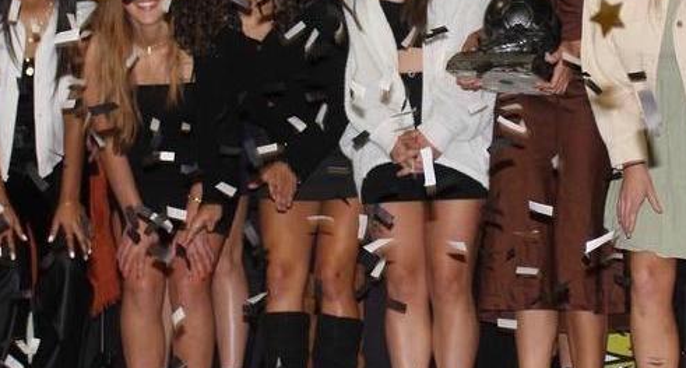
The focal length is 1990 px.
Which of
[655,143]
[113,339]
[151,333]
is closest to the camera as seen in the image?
[655,143]

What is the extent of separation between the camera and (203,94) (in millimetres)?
5294

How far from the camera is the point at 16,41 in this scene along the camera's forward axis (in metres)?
5.51

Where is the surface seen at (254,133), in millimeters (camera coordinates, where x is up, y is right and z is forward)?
(132, -229, 5232)

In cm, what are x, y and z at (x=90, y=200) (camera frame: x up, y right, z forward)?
(-5, -70, 565)

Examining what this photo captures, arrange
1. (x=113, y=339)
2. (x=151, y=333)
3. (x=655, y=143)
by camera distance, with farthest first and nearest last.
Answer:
(x=113, y=339)
(x=151, y=333)
(x=655, y=143)

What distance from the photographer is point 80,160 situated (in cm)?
552

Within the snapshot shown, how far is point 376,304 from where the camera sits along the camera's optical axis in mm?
5962

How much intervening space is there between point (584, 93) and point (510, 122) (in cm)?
22

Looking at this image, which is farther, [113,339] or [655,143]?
[113,339]

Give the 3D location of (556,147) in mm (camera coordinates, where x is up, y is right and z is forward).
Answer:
(88, 521, 4827)

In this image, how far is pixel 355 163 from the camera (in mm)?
5052

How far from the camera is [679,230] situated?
4586mm

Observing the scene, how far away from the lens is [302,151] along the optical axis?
16.9ft

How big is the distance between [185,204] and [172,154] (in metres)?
0.14

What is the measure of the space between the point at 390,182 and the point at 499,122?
1.03 feet

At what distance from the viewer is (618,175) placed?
4772mm

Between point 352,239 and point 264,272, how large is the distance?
2.76 feet

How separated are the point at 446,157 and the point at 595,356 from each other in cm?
61

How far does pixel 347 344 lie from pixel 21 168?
3.55ft

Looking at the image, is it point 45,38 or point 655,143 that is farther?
point 45,38

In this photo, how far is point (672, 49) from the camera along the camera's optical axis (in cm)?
460
